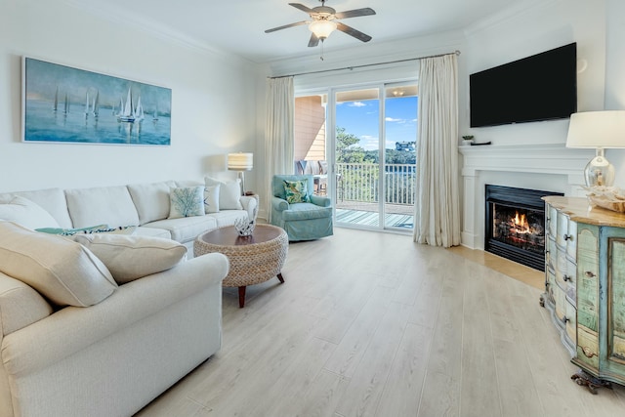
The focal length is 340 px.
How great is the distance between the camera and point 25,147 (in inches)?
122

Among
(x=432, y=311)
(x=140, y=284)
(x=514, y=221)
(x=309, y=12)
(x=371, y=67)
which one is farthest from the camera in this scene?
(x=371, y=67)

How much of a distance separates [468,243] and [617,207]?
2.64m

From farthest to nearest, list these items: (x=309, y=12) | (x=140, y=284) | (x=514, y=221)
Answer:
(x=514, y=221) > (x=309, y=12) > (x=140, y=284)

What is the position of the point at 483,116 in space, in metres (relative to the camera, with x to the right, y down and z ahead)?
(2.07, -1.11, 4.05)

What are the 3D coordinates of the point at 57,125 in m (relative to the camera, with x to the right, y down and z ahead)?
(-2.51, -0.81, 3.29)

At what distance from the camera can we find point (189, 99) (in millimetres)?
4777

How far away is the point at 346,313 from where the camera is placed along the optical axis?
2561mm

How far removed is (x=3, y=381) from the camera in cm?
115

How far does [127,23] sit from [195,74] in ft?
3.59

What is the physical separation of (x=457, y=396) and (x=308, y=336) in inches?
37.3

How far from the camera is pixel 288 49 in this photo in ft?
17.0

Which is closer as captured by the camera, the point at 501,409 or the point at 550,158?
the point at 501,409

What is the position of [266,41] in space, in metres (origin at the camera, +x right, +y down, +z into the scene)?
(-0.67, -2.40, 4.81)

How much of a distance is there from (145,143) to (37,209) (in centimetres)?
178

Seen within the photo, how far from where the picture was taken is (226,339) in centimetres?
220

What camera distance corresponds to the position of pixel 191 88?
4.80m

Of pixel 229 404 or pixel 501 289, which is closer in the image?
pixel 229 404

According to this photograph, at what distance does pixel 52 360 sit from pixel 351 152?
4.91 metres

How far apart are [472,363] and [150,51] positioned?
4.68 m

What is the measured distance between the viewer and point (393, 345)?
6.98ft

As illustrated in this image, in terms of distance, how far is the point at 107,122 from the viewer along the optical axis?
3.72 m

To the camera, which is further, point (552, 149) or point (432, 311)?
point (552, 149)
